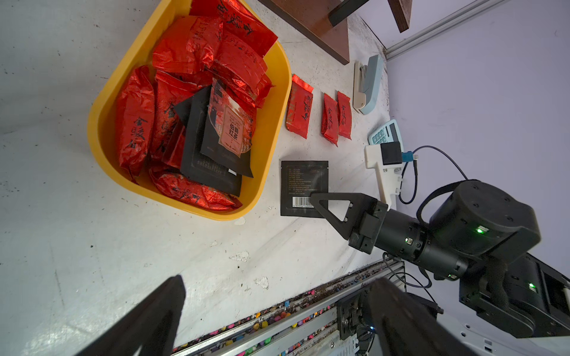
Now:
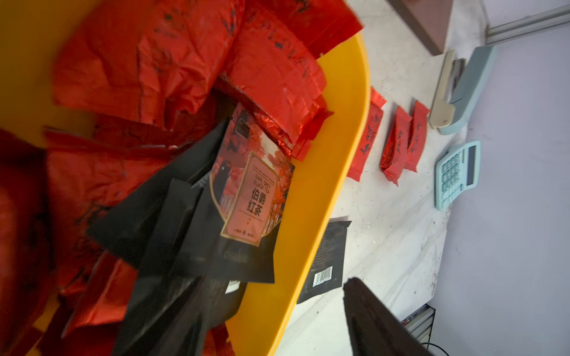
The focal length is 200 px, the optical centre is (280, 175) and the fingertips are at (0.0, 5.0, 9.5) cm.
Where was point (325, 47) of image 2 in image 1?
[264, 50]
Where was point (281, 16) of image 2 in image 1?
[239, 36]
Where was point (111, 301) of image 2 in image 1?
[177, 155]
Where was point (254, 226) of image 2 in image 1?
[235, 145]
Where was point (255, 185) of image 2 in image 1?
[231, 122]
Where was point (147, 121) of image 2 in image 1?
[190, 72]
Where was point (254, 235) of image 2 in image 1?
[236, 150]
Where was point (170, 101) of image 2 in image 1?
[199, 63]
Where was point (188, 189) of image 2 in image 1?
[200, 112]
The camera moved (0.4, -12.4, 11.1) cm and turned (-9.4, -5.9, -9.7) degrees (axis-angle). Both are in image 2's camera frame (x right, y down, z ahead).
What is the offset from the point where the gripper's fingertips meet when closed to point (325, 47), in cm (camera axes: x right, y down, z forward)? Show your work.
Match in image 1: (264, 50)
Lens distortion: small, but non-square pixels can throw off triangulation
Depth by eye: about 14.5 cm
Right of the camera: about 3.3 cm
Down from the camera: about -8.7 cm
From the fingertips = (right, down, depth) - fingertips = (3.3, -8.7, 14.5) - (0.0, 5.0, 9.5) = (3.3, -13.7, 5.0) cm
Is that point where the fingertips would close? no
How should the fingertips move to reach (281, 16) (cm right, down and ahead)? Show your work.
Match in image 1: (239, 36)
Lens distortion: small, but non-square pixels can throw off triangulation
Depth by eye: about 12.6 cm
Right of the camera: about 0.1 cm
Down from the camera: about -9.4 cm
From the fingertips = (right, down, depth) - fingertips = (0.1, -9.4, 12.6) - (0.0, 5.0, 9.5) = (0.1, -14.4, 3.1) cm
Is that point where the fingertips would close? no
